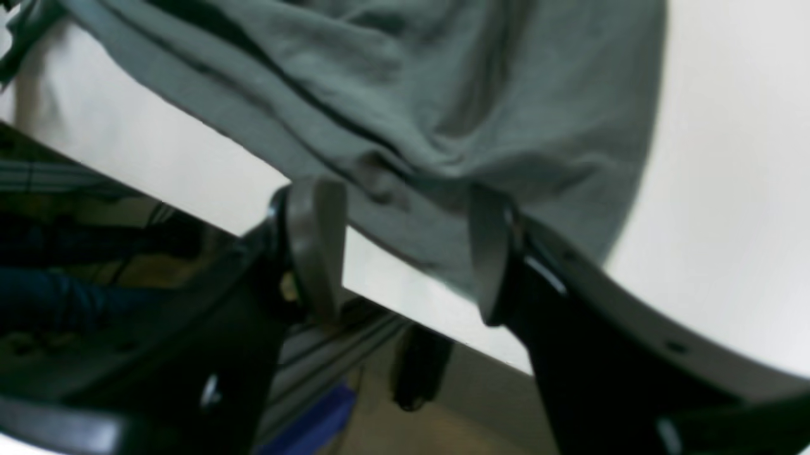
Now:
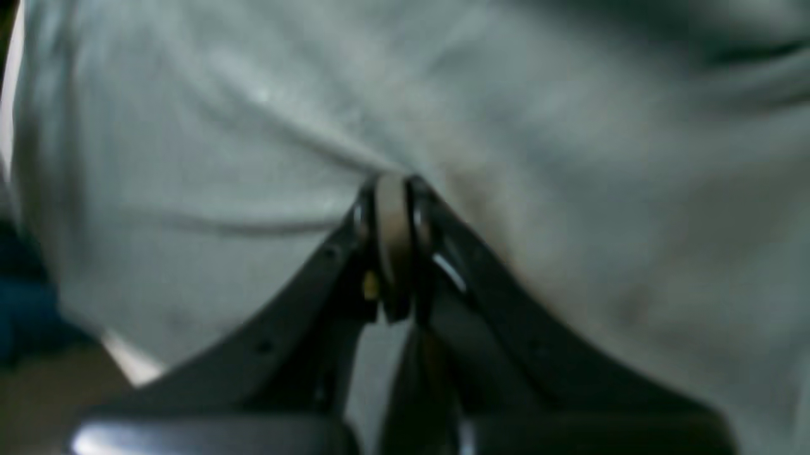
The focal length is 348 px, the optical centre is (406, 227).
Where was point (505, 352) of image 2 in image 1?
on the gripper
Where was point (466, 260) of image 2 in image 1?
on the gripper
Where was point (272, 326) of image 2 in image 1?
on the gripper
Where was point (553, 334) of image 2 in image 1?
on the gripper
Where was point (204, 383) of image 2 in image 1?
on the gripper
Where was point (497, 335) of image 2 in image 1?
on the gripper
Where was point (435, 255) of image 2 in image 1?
on the gripper
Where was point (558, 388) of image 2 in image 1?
on the gripper
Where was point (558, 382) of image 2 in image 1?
on the gripper
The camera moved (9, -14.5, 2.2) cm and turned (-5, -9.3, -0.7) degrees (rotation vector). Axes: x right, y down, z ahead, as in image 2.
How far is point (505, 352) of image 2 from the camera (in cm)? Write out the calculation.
Match in image 1: it moves with the camera, so can't triangulate
Estimated depth ≈ 5.7 cm
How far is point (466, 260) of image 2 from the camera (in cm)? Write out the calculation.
Match in image 1: it moves with the camera, so can't triangulate
Estimated depth ≈ 8.0 cm
